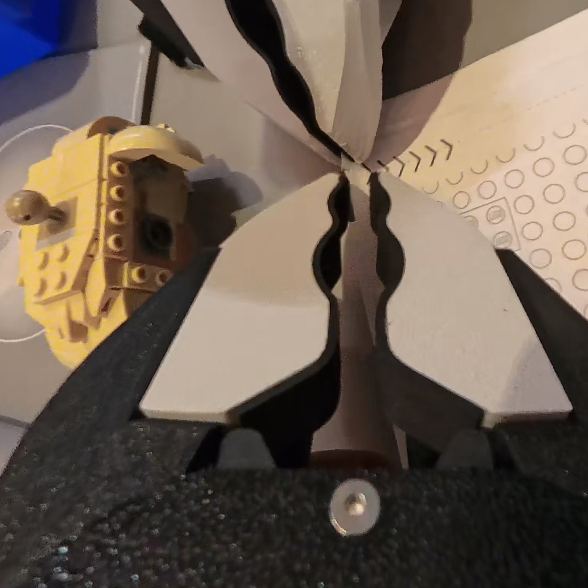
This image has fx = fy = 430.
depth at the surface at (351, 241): 0.154 m.
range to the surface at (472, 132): 0.131 m.
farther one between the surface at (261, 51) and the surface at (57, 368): The surface at (57, 368).
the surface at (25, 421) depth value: 0.226 m.
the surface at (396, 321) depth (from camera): 0.077 m.
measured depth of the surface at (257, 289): 0.087 m.
